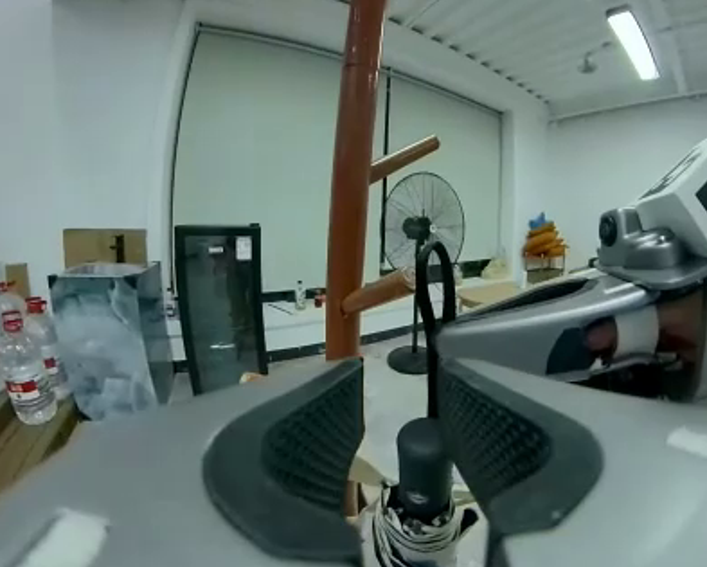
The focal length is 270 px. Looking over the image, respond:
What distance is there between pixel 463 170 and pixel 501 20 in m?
1.56

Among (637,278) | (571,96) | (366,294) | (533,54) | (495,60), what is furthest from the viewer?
(571,96)

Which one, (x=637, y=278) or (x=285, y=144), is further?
(x=285, y=144)

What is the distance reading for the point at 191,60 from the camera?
58.71 inches

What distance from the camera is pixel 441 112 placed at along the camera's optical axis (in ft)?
7.73

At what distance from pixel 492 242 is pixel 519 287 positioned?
0.88 m

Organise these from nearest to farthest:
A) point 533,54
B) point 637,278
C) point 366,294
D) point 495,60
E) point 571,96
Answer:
1. point 637,278
2. point 366,294
3. point 533,54
4. point 495,60
5. point 571,96

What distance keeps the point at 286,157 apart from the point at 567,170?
3.58 metres

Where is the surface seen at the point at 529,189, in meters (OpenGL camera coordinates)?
(2.253, 1.150, -2.868)

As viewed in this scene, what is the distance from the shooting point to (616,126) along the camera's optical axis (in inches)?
79.62

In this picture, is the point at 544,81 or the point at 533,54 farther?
the point at 544,81

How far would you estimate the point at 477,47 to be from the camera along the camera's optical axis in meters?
1.82

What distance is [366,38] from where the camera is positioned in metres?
0.17

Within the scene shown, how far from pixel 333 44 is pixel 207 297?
2109mm

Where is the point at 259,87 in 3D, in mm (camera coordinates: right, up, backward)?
(-784, 1461, -1740)

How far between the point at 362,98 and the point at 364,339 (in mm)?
2266

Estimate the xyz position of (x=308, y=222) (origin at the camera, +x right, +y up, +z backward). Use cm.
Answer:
(-36.9, 48.2, -215.1)

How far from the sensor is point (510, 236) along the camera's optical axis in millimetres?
2923

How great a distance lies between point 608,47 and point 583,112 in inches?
47.10

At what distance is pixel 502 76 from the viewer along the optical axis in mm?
2253

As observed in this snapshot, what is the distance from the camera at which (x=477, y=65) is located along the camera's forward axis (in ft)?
6.91

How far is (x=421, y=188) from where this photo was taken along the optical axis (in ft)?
5.51
